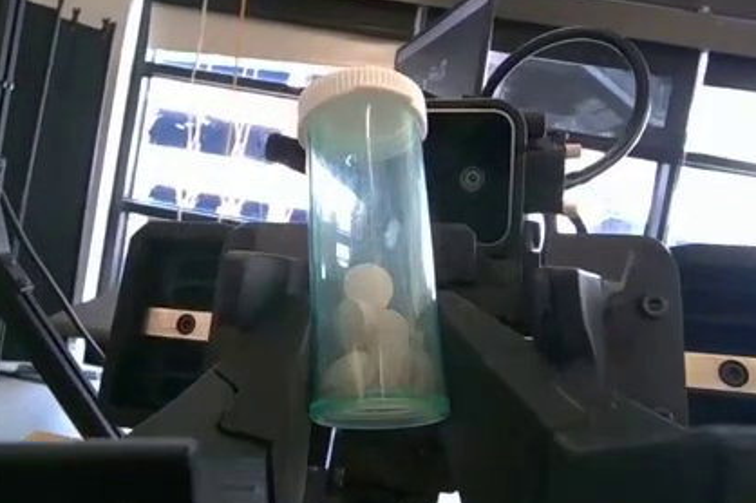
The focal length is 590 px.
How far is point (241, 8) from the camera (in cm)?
345.2
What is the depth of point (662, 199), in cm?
336.9
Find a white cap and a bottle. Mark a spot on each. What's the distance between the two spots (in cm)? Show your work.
White cap: at (353, 87), depth ≈ 10.7 cm
Bottle: at (377, 382), depth ≈ 8.9 cm
Gap across the image ≈ 4.9 cm
Depth gap = 10.7 - 8.9 = 1.8 cm
Straight-line distance = sqrt(gap across the image^2 + depth gap^2) = sqrt(4.9^2 + 1.8^2) = 5.2 cm
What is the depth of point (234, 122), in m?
3.439
